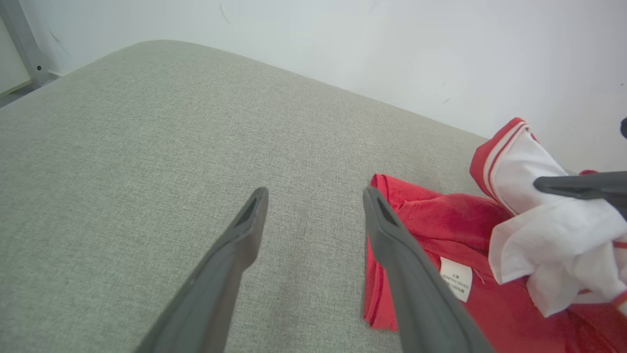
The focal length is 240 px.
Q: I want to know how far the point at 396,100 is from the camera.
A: 23.7 inches
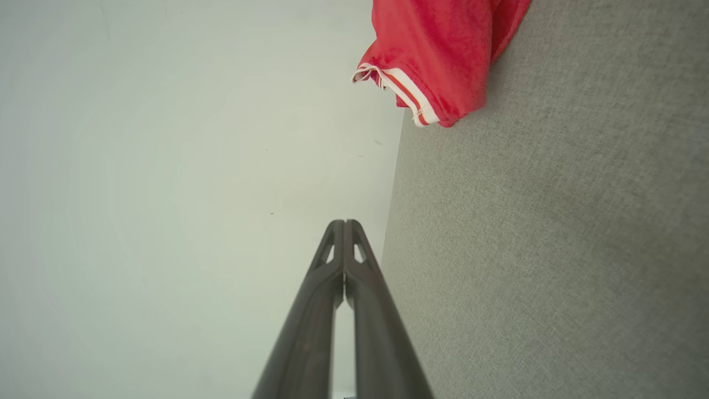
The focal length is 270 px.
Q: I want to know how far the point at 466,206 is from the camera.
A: 8.2 inches
